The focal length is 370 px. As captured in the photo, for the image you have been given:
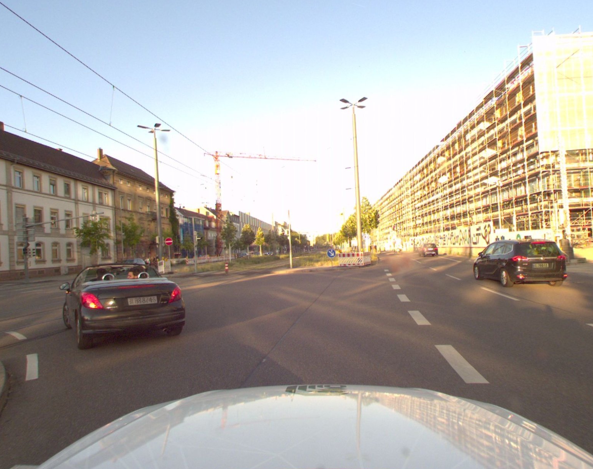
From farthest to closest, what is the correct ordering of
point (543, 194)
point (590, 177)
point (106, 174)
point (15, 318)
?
point (106, 174) → point (590, 177) → point (543, 194) → point (15, 318)

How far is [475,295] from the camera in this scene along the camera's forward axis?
410 inches

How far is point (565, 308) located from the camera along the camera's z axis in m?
7.97

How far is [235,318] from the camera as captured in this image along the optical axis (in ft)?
27.7

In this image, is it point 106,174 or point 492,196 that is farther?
point 106,174

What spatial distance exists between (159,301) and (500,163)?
1937 inches

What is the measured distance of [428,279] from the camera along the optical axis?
15.7 m

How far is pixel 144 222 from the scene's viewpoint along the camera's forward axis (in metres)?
66.0

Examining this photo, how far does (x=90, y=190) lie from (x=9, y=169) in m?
12.9

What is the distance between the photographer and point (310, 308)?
9.32m

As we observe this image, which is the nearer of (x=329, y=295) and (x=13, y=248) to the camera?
(x=329, y=295)

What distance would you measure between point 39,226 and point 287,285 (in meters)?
38.9

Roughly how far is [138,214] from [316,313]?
61858mm

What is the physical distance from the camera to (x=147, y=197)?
66.8 m

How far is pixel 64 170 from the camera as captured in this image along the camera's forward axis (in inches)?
1858

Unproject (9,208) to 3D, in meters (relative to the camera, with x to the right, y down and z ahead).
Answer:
(-28.33, -2.54, 38.07)

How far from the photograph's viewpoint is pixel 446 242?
4936 cm

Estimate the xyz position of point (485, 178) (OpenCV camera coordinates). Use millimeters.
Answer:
(27512, -7918, 52814)

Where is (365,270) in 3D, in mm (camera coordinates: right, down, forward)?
(4320, 2199, 22745)

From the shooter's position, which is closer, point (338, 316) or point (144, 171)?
point (338, 316)

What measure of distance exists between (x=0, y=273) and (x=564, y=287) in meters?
44.5

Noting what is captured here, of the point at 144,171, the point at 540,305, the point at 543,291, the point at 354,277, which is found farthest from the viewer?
the point at 144,171

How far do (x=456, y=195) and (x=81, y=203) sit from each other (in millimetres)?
62374
